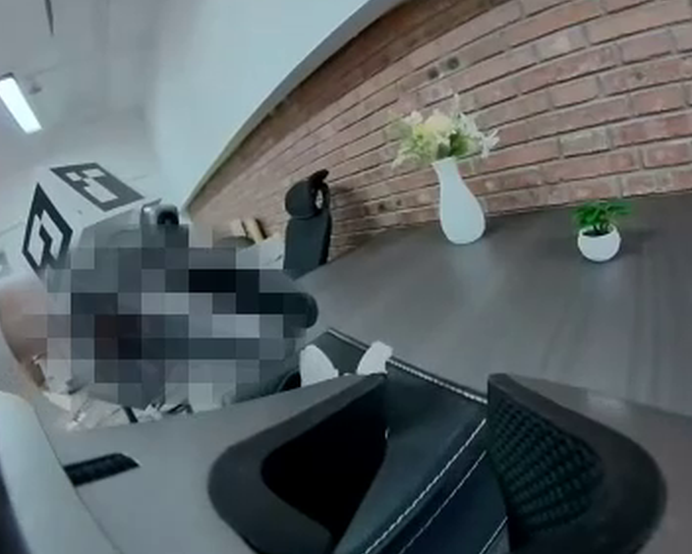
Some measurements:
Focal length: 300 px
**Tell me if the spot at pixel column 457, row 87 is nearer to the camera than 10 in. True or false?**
False.

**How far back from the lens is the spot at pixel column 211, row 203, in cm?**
The depth is 290.0 cm.

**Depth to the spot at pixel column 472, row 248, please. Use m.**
That's 0.596 m.

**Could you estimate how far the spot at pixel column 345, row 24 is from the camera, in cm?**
Approximately 68.6 cm.

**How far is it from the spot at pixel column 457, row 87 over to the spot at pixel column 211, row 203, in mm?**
About 2777 mm, straight-line.

